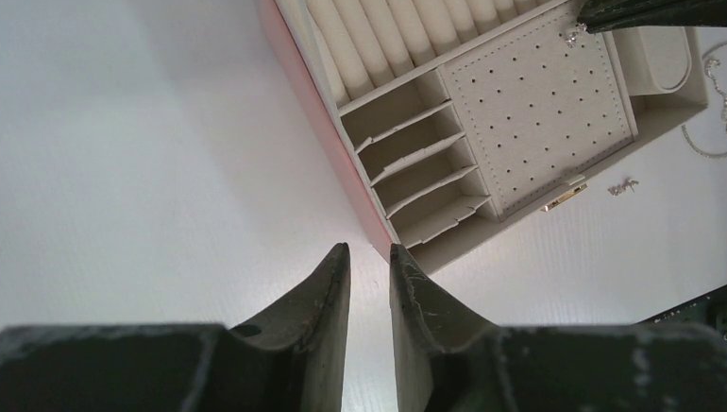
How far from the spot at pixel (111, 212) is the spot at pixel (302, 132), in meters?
0.131

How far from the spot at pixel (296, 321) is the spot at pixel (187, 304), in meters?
0.234

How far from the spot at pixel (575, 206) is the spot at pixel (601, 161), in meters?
0.105

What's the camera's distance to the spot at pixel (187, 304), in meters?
0.281

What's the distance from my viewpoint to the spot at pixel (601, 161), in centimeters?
25.0

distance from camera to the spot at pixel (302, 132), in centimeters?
27.8

